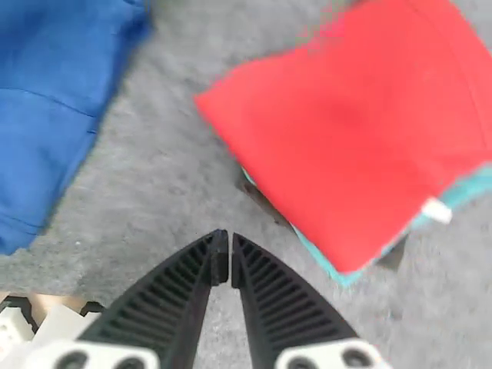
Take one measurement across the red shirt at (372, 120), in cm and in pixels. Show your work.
True size ≈ 14.2 cm
Edges: (313, 37), (446, 222)
Apparent size = sqrt((446 - 313)^2 + (222 - 37)^2) = 228 px
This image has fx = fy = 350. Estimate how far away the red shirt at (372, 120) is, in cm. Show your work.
Distance = focal length * true size / apparent size = 350 * 14.2 / 228 = 21.8 cm
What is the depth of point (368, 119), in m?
0.22
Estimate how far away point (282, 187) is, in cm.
20.7
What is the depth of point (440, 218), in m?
0.22
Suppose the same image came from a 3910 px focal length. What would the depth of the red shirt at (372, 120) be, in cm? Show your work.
Distance = focal length * true size / apparent size = 3910 * 14.2 / 228 = 243.5 cm
